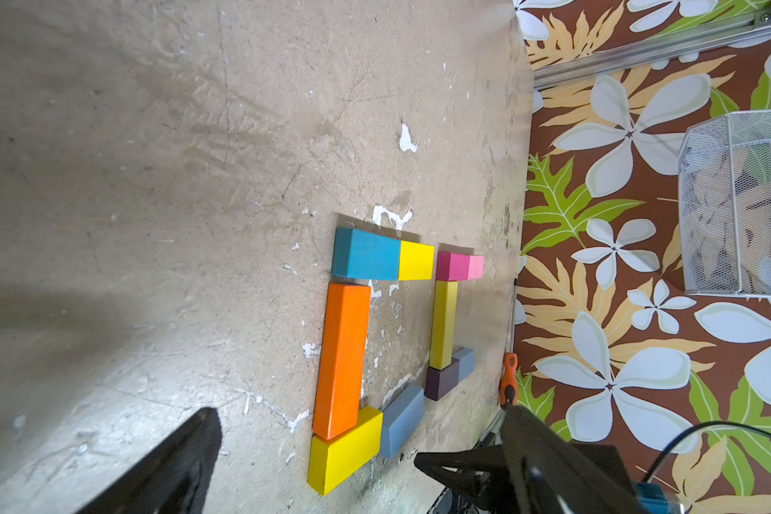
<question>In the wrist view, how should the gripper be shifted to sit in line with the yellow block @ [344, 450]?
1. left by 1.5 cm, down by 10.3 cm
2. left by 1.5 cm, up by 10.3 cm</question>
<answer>1</answer>
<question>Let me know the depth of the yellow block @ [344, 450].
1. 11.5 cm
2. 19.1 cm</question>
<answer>2</answer>
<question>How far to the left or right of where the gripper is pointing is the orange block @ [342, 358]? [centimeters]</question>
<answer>left by 1.5 cm</answer>
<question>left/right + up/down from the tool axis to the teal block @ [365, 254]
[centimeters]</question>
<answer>left by 0.1 cm, up by 0.2 cm</answer>
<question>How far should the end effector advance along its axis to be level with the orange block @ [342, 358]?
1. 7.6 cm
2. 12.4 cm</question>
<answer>1</answer>
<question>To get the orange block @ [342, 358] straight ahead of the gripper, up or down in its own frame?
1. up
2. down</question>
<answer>2</answer>
